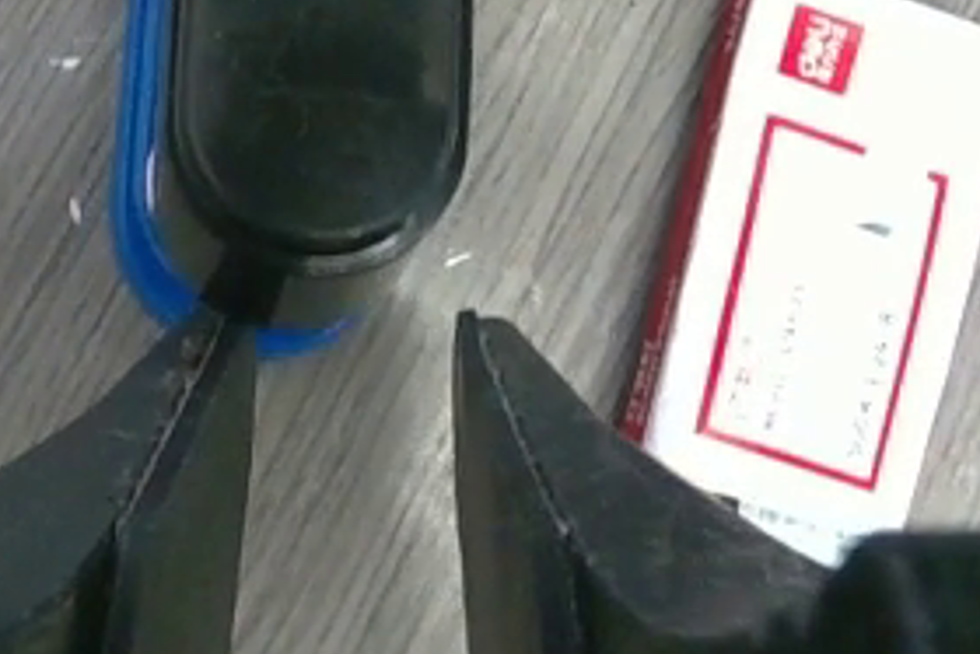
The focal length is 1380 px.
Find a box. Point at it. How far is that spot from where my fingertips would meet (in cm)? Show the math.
Where the fingertips would meet: pixel (347, 323), depth: about 14.9 cm
Box: pixel (838, 180), depth: about 17.5 cm
Forward = object depth - fingertip depth = 17.5 - 14.9 = 2.6 cm
Right of the fingertips: about 6.2 cm
Down from the fingertips: about -1.5 cm
Distance = sqrt(forward^2 + right^2 + down^2) = sqrt(2.6^2 + 6.2^2 + (-1.5)^2) = 6.9 cm
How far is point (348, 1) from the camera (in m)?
0.119
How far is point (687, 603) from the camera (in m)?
0.069
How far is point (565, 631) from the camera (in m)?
0.069
